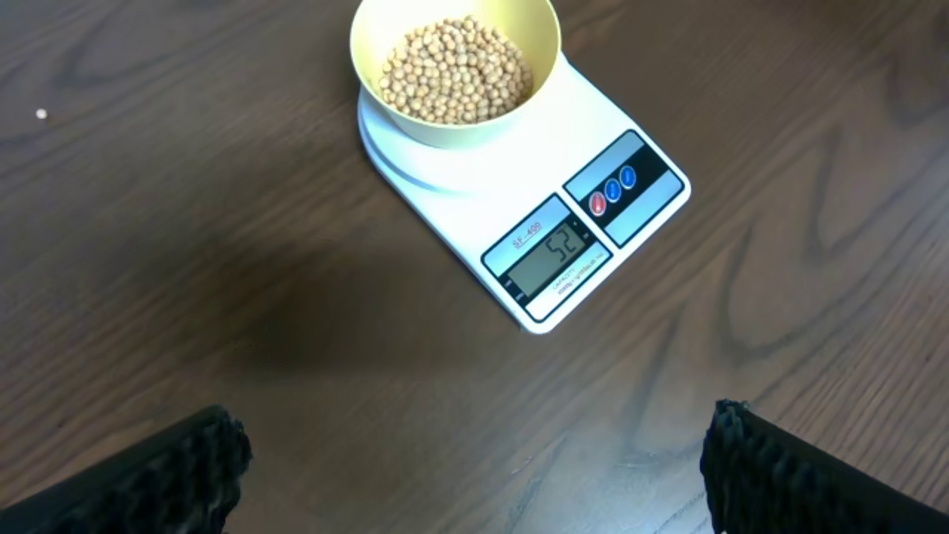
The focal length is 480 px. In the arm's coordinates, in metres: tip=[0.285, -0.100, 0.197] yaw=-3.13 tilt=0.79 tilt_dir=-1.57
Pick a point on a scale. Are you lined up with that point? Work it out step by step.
Scale: at (571, 239)
Where the gripper would land if it went straight down: (472, 435)
Gap right in the image ≈ 0.062 m
Gap up in the image ≈ 0.118 m
Image right, in the arm's axes = (cos(yaw), sin(yaw)) = (cos(-3.13), sin(-3.13)) = (-1.000, -0.012)
Image up, in the arm's axes = (-sin(yaw), cos(yaw)) = (0.012, -1.000)
Move = gap right · image right + gap up · image up = 0.062 · (-1.000, -0.012) + 0.118 · (0.012, -1.000) = (-0.061, -0.119) m
Target = tip + move = (0.285, -0.100) + (-0.061, -0.119) = (0.224, -0.219) m
Length of the move = √((-0.061)² + (-0.119)²) = 0.134 m
Lined up (within 0.02 m)? 0.134 ≥ 0.02, so no
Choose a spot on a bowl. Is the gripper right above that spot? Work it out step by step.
Bowl: at (455, 71)
Where the gripper would land if it went straight down: (472, 435)
Gap right in the image ≈ -0.012 m
Gap up in the image ≈ 0.216 m
Image right, in the arm's axes = (cos(yaw), sin(yaw)) = (cos(-3.13), sin(-3.13)) = (-1.000, -0.012)
Image up, in the arm's axes = (-sin(yaw), cos(yaw)) = (0.012, -1.000)
Move = gap right · image right + gap up · image up = -0.012 · (-1.000, -0.012) + 0.216 · (0.012, -1.000) = (0.015, -0.216) m
Target = tip + move = (0.285, -0.100) + (0.015, -0.216) = (0.300, -0.316) m
Length of the move = √(0.015² + (-0.216)²) = 0.217 m
Lined up (within 0.02 m)? 0.217 ≥ 0.02, so no
